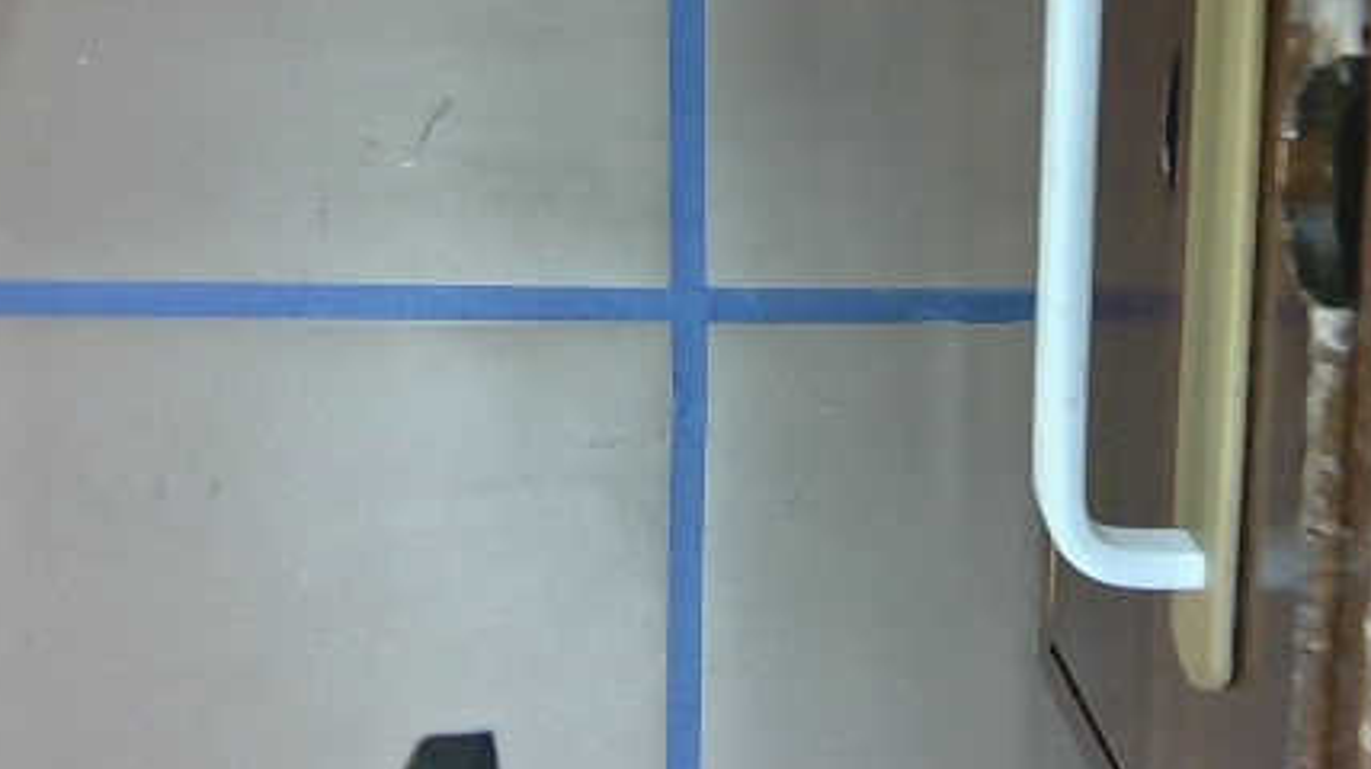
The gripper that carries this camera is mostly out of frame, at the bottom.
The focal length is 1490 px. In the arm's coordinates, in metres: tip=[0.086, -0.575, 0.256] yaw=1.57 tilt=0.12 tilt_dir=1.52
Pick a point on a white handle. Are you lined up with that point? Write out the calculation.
White handle: pixel (1186, 555)
Going straight down, the gripper lands at: (771, 317)
Error right in the picture ~ 0.067 m
Error up in the picture ~ -0.020 m
Picture right, in the arm's axes = (cos(yaw), sin(yaw)) = (cos(1.57), sin(1.57)) = (0.001, 1.000)
Picture up, in the arm's axes = (-sin(yaw), cos(yaw)) = (-1.000, 0.001)
Move = error right * picture right + error up * picture up = 0.067 * (0.001, 1.000) + (-0.020) * (-1.000, 0.001) = (0.020, 0.067) m
New position = tip + move = (0.086, -0.575) + (0.020, 0.067) = (0.106, -0.508) m
Distance to move = sqrt(0.020**2 + 0.067**2) = 0.070 m
Lined up (within 0.02 m)? 0.070 >= 0.02, so no
